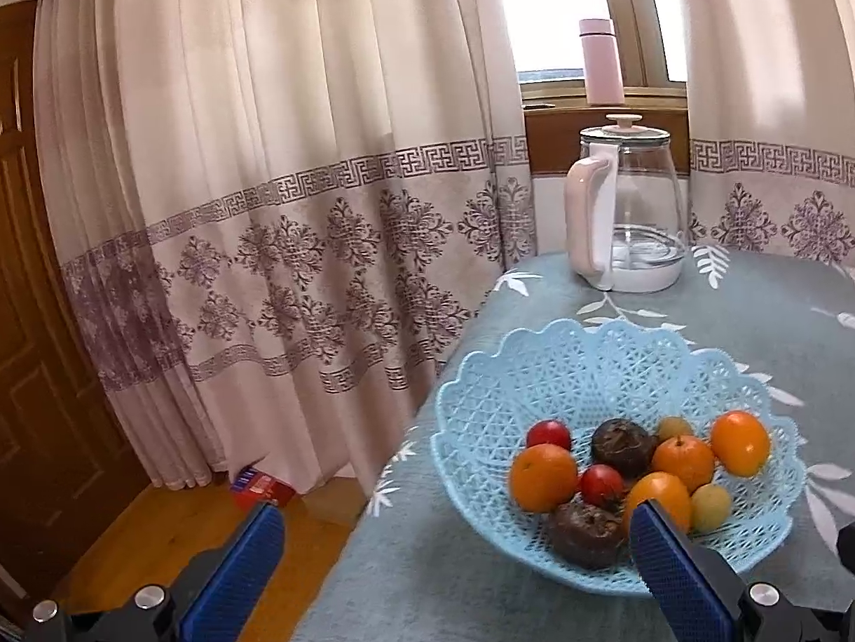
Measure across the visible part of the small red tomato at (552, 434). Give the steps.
Actual size ~ 2.7 cm
Endpoints: (528, 432), (570, 436)
Apparent size = sqrt((570 - 528)**2 + (436 - 432)**2) = 42 px
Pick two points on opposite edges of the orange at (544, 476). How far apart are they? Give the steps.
Actual size ~ 3.9 cm
Endpoints: (511, 493), (575, 461)
Apparent size = sqrt((575 - 511)**2 + (493 - 461)**2) = 72 px
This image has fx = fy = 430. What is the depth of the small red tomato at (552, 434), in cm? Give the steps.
Depth = focal length * actual size / apparent size = 430 * 2.7 / 42 = 27.6 cm
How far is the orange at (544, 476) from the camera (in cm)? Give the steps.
Depth = focal length * actual size / apparent size = 430 * 3.9 / 72 = 23.3 cm
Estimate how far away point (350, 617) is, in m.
0.20
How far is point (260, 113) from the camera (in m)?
0.59
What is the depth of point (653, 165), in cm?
40.9
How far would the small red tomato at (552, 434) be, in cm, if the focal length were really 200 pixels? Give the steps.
Depth = focal length * actual size / apparent size = 200 * 2.7 / 42 = 12.9 cm
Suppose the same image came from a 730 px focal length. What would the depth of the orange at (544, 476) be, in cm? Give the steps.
Depth = focal length * actual size / apparent size = 730 * 3.9 / 72 = 39.5 cm
